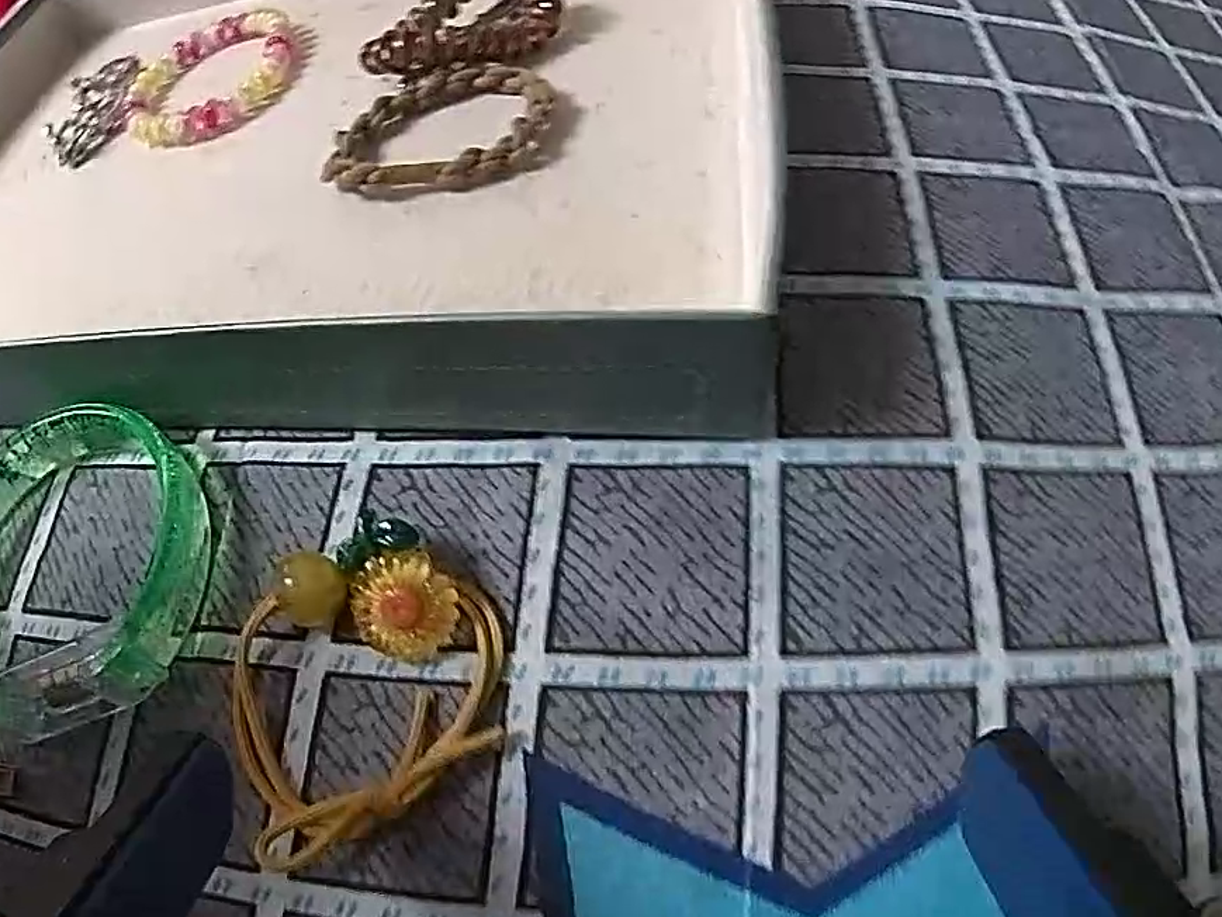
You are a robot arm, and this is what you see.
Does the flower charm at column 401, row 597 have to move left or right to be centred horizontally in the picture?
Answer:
right
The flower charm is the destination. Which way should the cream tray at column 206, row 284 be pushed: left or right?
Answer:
right
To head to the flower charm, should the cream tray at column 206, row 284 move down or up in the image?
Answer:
down
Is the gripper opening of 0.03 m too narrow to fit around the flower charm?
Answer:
no
